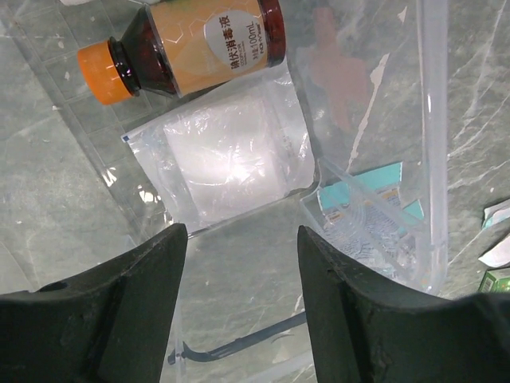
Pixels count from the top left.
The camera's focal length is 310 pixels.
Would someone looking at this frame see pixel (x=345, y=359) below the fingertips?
yes
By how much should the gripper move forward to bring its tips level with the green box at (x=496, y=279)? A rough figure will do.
7 centimeters
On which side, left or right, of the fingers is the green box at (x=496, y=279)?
right
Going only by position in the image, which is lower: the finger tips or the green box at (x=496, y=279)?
the green box at (x=496, y=279)
